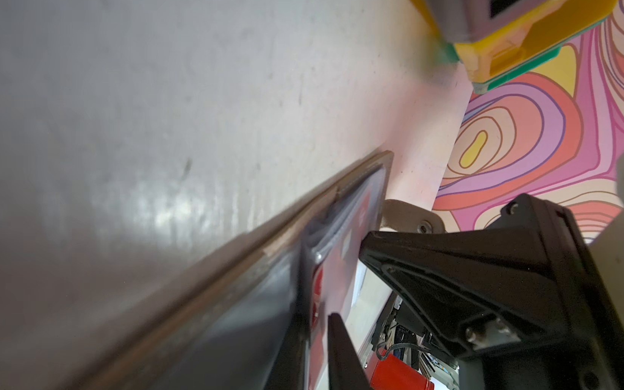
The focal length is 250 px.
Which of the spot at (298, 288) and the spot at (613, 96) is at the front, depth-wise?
The spot at (298, 288) sits closer.
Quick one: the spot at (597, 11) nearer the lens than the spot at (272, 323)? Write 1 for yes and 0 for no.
0
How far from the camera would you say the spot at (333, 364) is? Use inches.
Close to 2.8 inches.
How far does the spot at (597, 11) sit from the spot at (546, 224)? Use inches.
4.4 inches or so.
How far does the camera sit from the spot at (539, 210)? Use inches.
5.2 inches, roughly.
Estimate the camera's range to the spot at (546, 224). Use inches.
4.9 inches, roughly.
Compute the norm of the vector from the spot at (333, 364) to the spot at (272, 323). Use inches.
That's roughly 1.0 inches.
